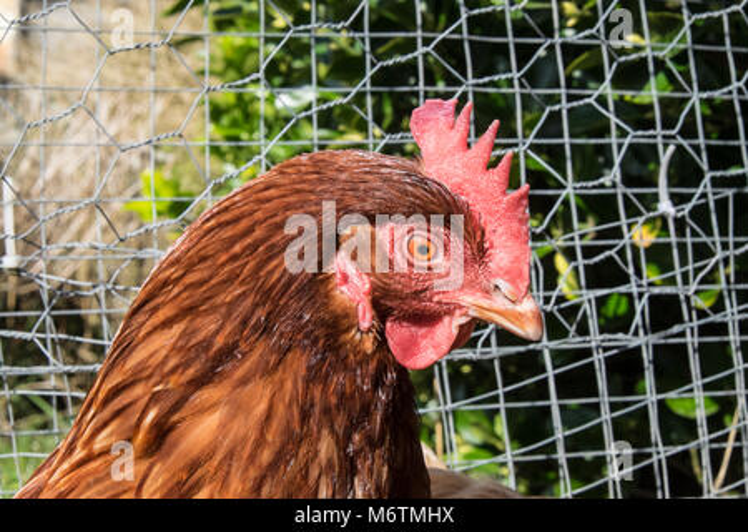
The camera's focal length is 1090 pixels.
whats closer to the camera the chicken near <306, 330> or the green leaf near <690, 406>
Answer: The chicken is closer to the camera.
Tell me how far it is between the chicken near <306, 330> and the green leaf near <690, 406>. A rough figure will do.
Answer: 33cm or so.
